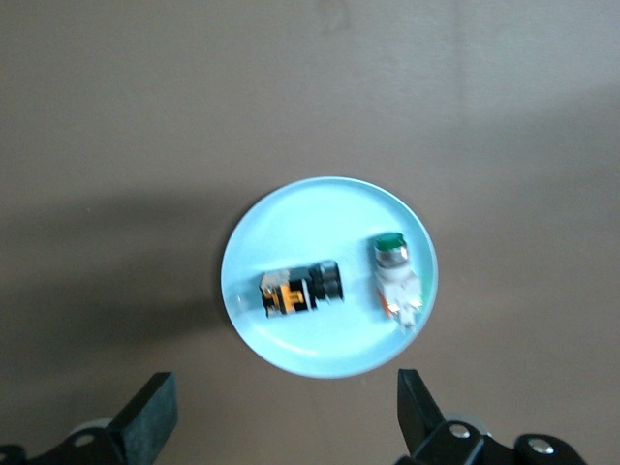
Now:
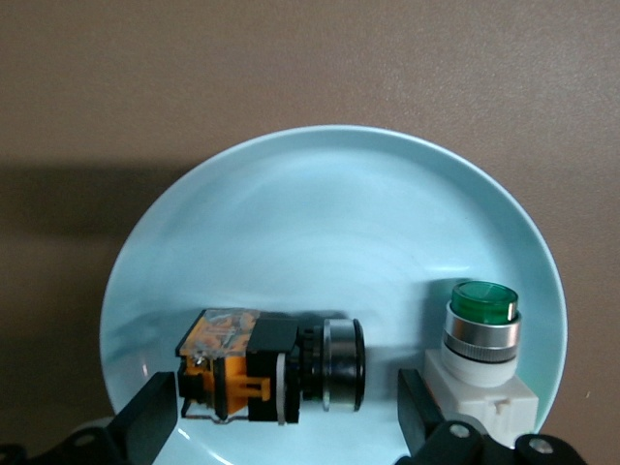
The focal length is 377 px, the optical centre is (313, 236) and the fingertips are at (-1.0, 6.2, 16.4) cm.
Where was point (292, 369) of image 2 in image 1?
[310, 286]
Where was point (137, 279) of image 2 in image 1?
[232, 263]
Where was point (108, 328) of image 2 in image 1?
[224, 287]
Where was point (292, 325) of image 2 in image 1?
[306, 269]
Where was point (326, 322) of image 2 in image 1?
[321, 265]
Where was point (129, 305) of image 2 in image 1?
[231, 276]
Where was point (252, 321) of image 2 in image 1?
[287, 272]
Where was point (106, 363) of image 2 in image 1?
[226, 303]
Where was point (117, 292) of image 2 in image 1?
[226, 270]
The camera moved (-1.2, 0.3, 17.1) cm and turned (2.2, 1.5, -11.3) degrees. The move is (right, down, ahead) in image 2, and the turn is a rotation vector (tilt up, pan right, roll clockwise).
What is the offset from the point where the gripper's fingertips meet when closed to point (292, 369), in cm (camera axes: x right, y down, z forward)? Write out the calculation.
In image 1: (310, 286)
Lens distortion: small
With the camera's turn undone = (310, 286) rotated by (-2.2, -1.5, 11.3) degrees = (289, 298)
Parallax in y = 298 - 369 = -71 px
Pixels from centre = 298 - 236 = 62 px
Depth = (focal length * move down - pixels from centre * move ahead) / parallax = (377 * 0.3 - 62 * 17.1) / (-71) = (113.1 - 1060.2) / (-71) = -947.1 / (-71) = 13.3 cm
Right of the camera = (x - centre x) * depth / focal length = (292 - 313) * 13.3 / 377 = -0.7 cm
Down from the camera = (y - centre y) * depth / focal length = (369 - 236) * 13.3 / 377 = 4.7 cm
From the fingertips = (right, down, depth) - fingertips = (-0.7, 4.7, 13.3) - (-1.0, 6.2, 16.4) = (0.3, -1.5, -3.1) cm
Between the fingers? maybe
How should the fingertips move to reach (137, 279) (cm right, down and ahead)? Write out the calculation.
In image 1: (232, 263)
Lens distortion: small
With the camera's turn undone = (232, 263) rotated by (-2.2, -1.5, 11.3) degrees = (216, 260)
Parallax in x = 216 - 137 = 79 px
Pixels from centre = 216 - 313 = -97 px
Depth = (focal length * move right - pixels from centre * move ahead) / parallax = (377 * (-1.2) - (-97) * 17.1) / 79 = (-452.4 - (-1658.7)) / 79 = 1206.3 / 79 = 15.3 cm
Right of the camera = (x - centre x) * depth / focal length = (137 - 313) * 15.3 / 377 = -7.1 cm
Down from the camera = (y - centre y) * depth / focal length = (279 - 236) * 15.3 / 377 = 1.7 cm
From the fingertips = (right, down, depth) - fingertips = (-7.1, 1.7, 15.3) - (-1.0, 6.2, 16.4) = (-6.1, -4.5, -1.1) cm
Between the fingers? no
